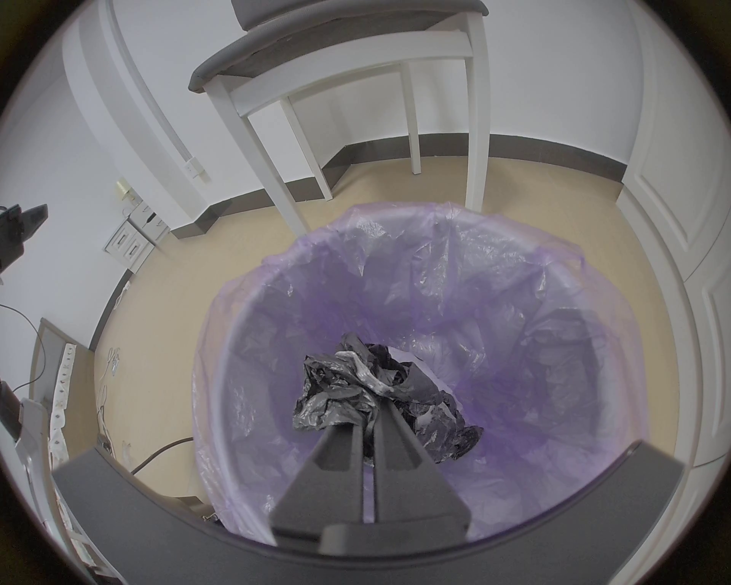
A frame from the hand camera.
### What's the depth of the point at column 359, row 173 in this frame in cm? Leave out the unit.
72.5

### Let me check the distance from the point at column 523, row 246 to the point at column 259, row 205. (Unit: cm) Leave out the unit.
98.3

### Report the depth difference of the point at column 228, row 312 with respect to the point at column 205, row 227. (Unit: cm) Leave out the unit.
-78.5

